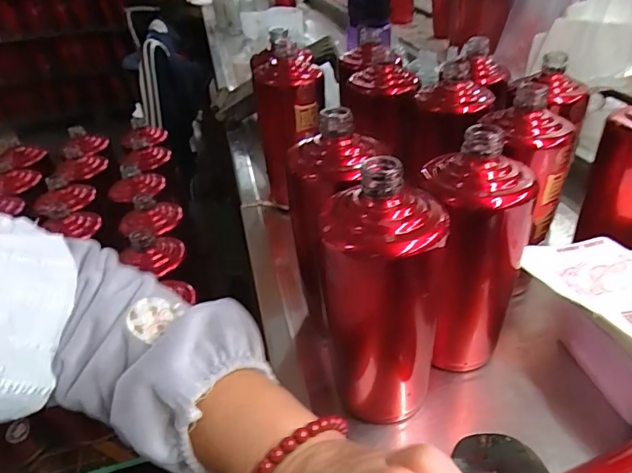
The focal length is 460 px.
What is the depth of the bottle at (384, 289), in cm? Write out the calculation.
Edges: (384, 155), (384, 424)
Actual size ~ 19.5 cm
Size in pixels = 424 - 155 = 269 px
Distance from the camera = focal length * actual size / size in pixels = 460 * 19.5 / 269 = 33.3 cm
